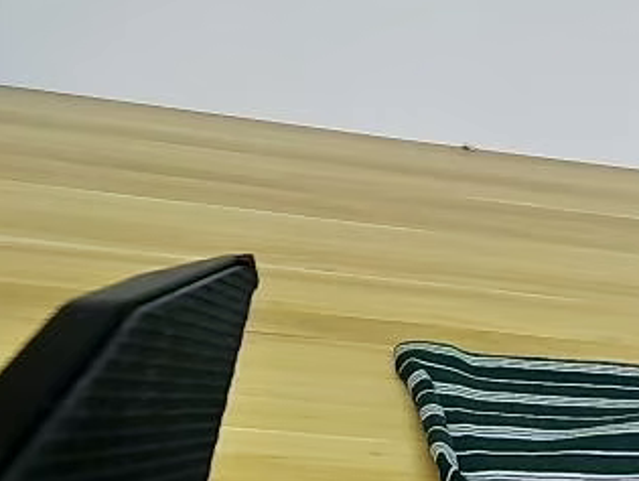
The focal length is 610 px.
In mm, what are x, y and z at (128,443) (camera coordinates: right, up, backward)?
(-20, -22, -72)

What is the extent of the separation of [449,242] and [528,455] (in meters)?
0.276

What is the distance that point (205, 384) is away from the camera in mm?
90

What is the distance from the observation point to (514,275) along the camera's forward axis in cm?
50.3

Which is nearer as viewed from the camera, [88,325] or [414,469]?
[88,325]

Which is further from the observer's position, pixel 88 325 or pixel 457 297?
pixel 457 297

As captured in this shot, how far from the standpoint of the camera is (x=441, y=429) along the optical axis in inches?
12.15

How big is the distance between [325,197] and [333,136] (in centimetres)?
22.8

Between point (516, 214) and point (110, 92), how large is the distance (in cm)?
58.9

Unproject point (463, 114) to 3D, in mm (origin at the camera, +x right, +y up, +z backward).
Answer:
(197, 174, -822)

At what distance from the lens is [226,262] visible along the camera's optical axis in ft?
0.321

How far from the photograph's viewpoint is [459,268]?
1.667ft

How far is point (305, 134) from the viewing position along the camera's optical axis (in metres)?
0.825

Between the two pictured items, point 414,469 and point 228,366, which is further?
point 414,469

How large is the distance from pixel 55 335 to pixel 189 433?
2.3 centimetres

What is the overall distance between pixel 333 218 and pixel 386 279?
0.117m

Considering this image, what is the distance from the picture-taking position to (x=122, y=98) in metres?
0.909

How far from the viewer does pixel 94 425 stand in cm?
6.7

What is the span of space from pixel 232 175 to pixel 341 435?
38.5 centimetres

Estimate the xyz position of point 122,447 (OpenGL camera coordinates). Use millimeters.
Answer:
(-20, -22, -71)

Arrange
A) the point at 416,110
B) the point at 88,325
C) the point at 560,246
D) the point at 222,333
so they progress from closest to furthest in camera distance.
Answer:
the point at 88,325 < the point at 222,333 < the point at 560,246 < the point at 416,110

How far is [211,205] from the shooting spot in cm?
58.0

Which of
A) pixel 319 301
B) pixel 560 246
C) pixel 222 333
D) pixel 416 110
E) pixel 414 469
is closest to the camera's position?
pixel 222 333
